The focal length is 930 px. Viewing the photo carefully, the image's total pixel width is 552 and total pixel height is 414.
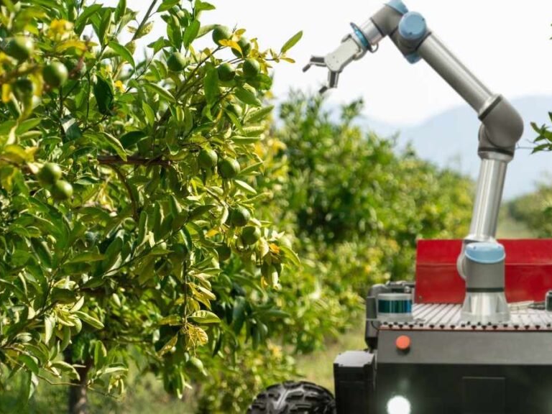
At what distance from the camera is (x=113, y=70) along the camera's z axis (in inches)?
133

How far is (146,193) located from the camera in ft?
8.57

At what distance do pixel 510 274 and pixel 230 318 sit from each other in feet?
6.09

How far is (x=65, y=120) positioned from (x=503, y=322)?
7.50 ft

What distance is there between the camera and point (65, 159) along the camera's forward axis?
2.53 meters

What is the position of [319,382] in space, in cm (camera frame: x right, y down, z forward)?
(49, 198, 1051)

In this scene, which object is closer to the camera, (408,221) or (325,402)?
(325,402)

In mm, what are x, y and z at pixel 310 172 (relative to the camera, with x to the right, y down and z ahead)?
(380, -380, 10154)

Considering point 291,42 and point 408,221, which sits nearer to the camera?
point 291,42

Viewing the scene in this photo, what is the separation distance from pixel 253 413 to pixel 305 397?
0.26 meters

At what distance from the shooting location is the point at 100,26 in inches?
105

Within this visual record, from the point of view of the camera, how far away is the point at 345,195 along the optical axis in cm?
1005

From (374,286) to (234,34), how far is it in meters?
2.59

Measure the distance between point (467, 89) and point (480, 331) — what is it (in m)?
1.57

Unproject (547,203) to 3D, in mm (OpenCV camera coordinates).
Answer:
(4790, -57, 16412)

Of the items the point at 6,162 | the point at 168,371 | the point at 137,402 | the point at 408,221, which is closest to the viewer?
the point at 6,162

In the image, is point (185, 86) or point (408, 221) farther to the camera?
point (408, 221)

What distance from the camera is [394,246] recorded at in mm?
12367

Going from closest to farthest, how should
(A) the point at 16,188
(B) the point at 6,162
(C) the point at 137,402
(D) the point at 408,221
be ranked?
(B) the point at 6,162
(A) the point at 16,188
(C) the point at 137,402
(D) the point at 408,221

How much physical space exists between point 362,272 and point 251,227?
24.8ft

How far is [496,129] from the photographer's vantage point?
15.9ft

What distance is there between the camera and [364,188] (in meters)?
10.3

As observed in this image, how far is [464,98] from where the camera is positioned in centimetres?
498
